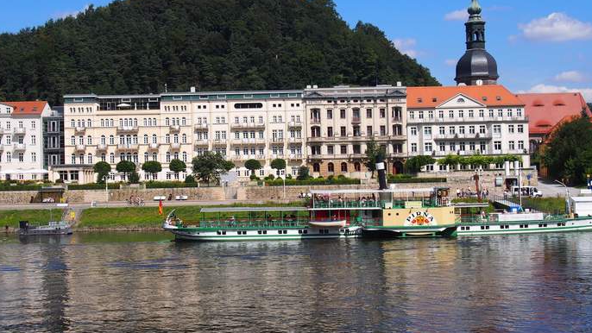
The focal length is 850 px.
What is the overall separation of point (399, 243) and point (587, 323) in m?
28.2

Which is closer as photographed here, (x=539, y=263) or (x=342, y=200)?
(x=539, y=263)

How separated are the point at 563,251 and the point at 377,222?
17.3 m

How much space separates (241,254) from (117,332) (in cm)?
2371

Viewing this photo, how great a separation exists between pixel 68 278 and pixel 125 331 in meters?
14.2

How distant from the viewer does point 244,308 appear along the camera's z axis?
128 ft

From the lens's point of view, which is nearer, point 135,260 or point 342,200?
point 135,260

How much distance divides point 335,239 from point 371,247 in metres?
6.77

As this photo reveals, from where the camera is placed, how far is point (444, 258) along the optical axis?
2098 inches

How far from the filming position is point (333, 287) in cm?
4302

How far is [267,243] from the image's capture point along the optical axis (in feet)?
213

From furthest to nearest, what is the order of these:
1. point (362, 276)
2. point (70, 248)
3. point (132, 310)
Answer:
point (70, 248) → point (362, 276) → point (132, 310)

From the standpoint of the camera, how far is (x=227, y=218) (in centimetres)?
7385

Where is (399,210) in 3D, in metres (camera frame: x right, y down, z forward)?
(8.16, 3.45, 67.34)

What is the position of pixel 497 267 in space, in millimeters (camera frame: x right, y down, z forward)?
(11639, 5808, 49205)

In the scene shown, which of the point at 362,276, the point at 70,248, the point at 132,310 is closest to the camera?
the point at 132,310

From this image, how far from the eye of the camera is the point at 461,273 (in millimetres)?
46955

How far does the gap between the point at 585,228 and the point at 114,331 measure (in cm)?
4540

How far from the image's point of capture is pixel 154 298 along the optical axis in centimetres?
4124

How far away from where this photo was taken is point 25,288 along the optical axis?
44.7m

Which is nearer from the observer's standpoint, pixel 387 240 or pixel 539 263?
pixel 539 263

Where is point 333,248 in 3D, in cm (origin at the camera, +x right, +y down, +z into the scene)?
(263, 577, 5961)

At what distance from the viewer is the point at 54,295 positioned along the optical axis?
139ft
